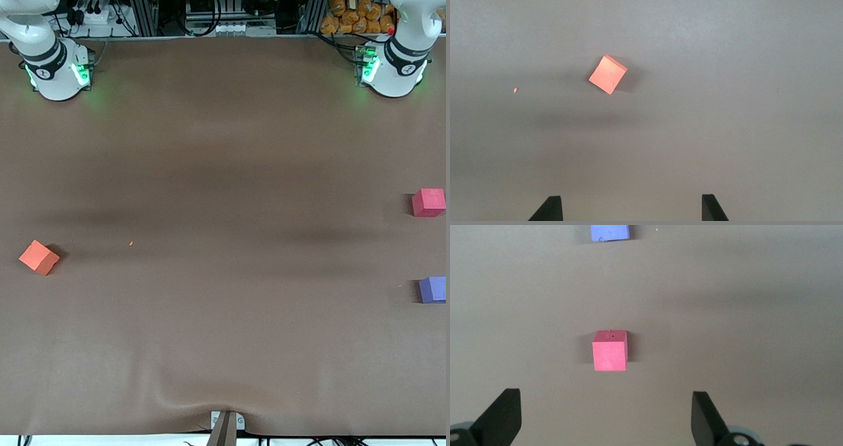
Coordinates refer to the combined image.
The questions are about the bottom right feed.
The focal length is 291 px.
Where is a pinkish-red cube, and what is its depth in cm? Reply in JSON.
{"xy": [609, 351], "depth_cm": 54.2}
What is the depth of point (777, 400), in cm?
60.2
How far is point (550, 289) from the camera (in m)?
0.581
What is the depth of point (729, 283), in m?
0.553
